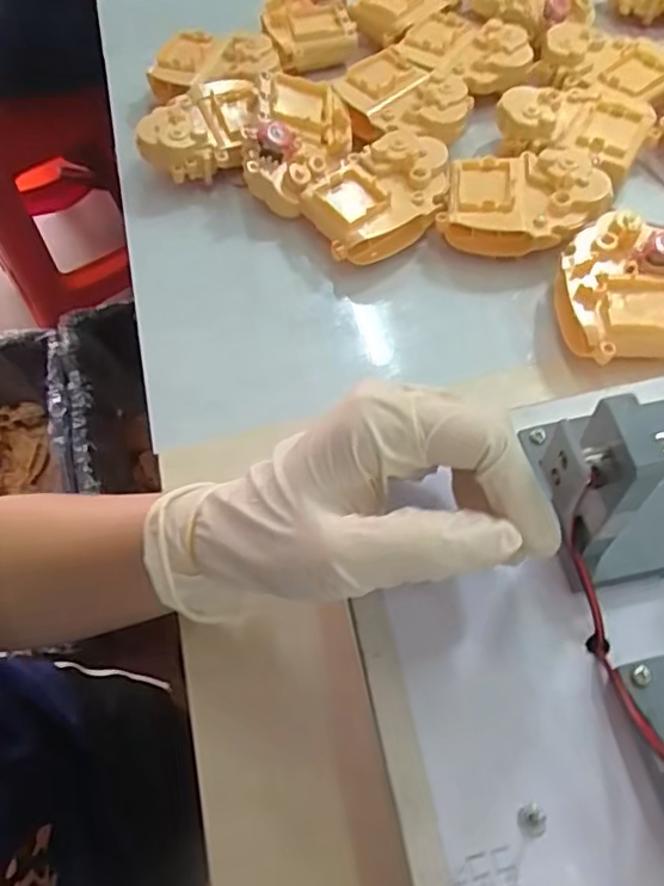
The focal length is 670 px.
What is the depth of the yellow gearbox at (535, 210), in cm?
43.5
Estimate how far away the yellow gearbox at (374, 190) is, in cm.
44.3
